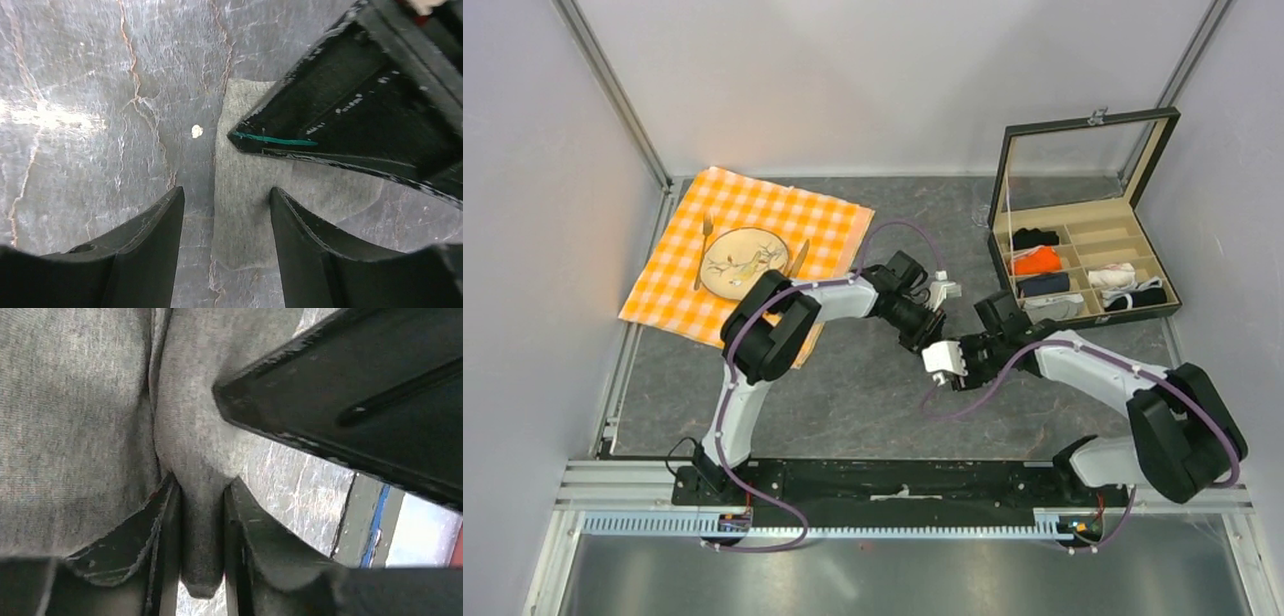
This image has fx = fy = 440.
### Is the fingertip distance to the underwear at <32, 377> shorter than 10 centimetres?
yes

